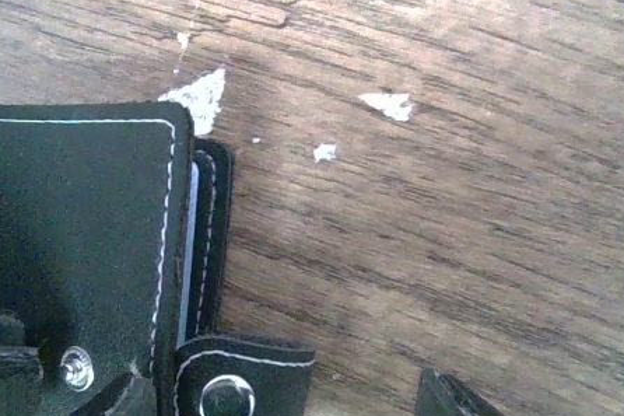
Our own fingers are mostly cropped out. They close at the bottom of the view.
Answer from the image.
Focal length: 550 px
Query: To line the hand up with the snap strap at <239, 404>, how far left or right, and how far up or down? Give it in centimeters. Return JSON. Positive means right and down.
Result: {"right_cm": -0.8, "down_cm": 0.0}
